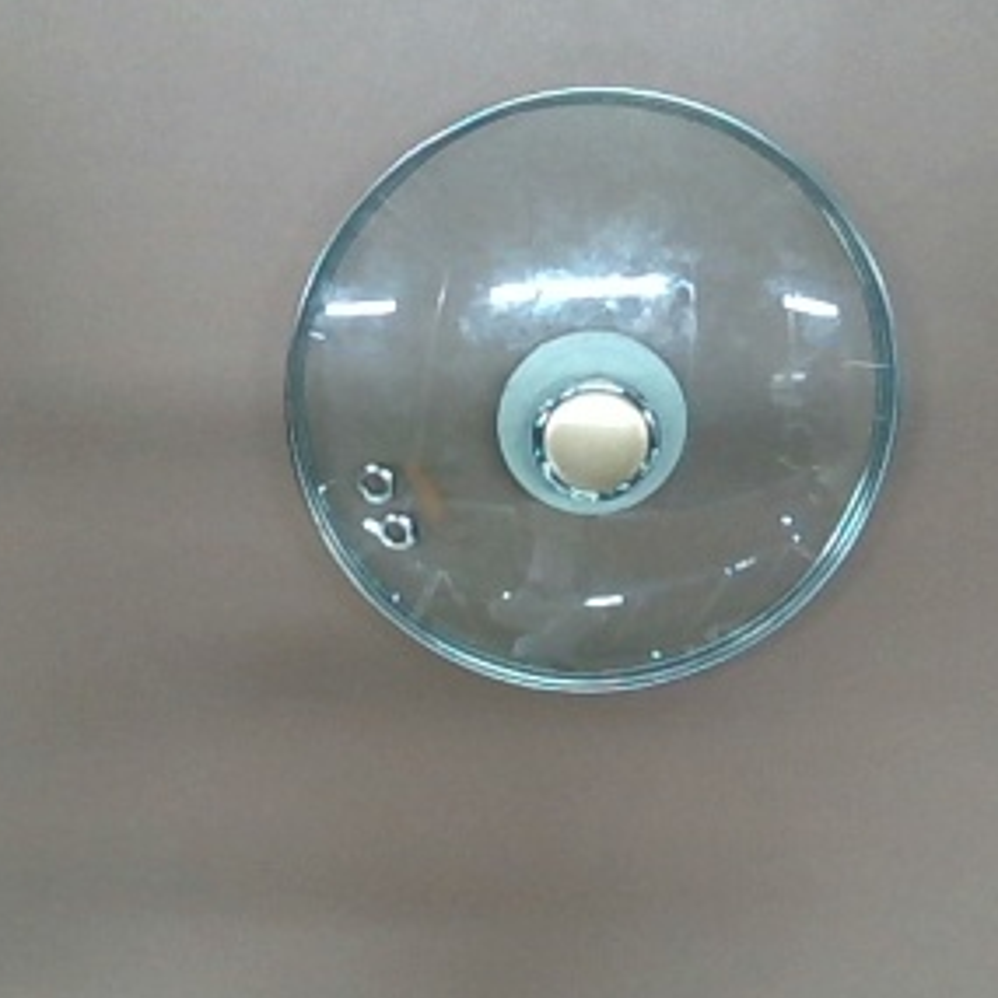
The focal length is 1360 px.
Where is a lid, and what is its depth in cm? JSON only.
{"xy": [593, 379], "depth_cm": 49.2}
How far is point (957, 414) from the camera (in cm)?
53.5
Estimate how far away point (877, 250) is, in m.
0.518
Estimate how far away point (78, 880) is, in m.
0.606
